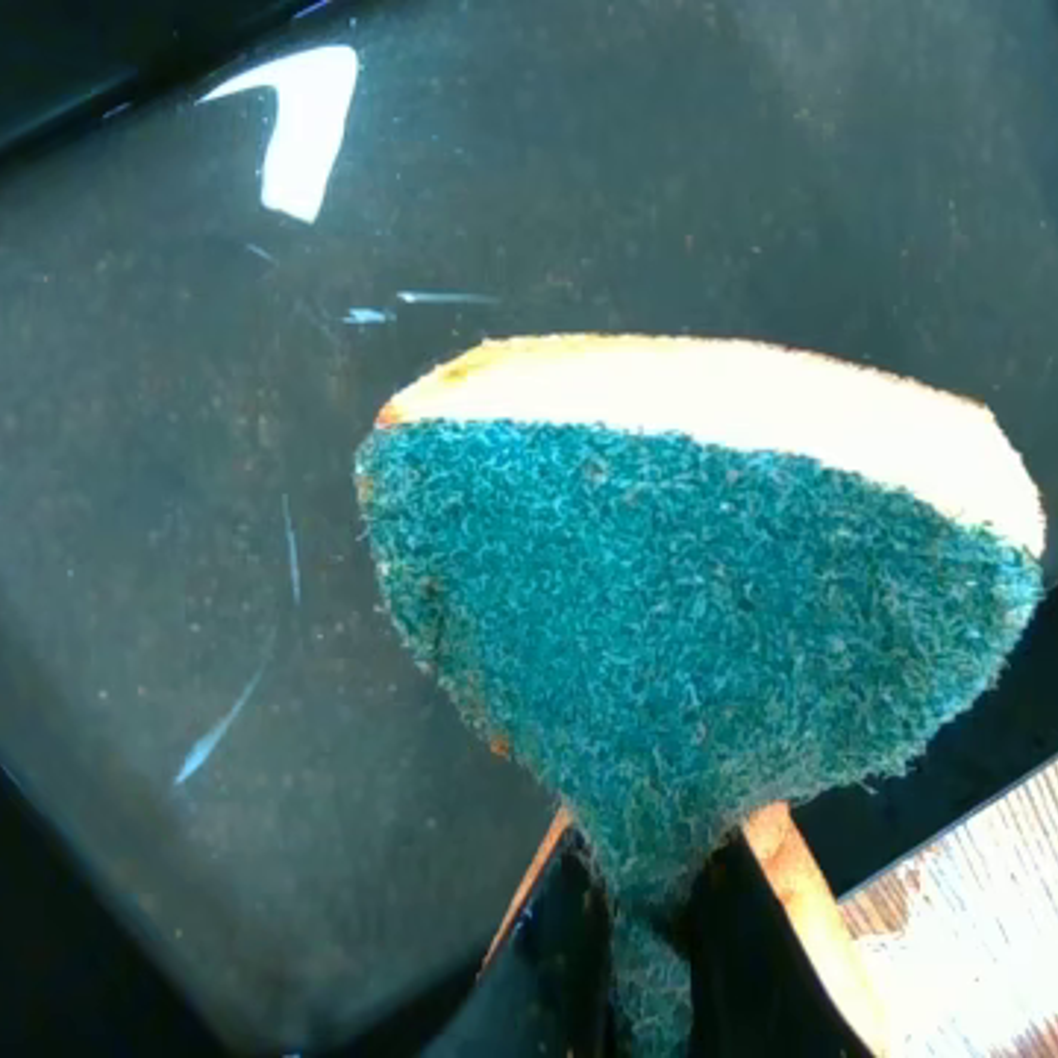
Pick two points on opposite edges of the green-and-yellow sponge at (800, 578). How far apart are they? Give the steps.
Actual size ≈ 4.8 cm
Endpoints: (492, 748), (1020, 458)
Size in pixels = √((1020 - 492)² + (748 - 458)²) = 602 px
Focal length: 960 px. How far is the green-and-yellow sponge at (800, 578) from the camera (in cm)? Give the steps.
Depth = focal length · actual size / size in pixels = 960 · 4.8 / 602 = 7.7 cm
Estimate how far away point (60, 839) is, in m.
0.18
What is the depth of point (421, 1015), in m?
0.20
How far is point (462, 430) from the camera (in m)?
0.07
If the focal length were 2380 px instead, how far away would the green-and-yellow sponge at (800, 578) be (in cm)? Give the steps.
Depth = focal length · actual size / size in pixels = 2380 · 4.8 / 602 = 19.0 cm
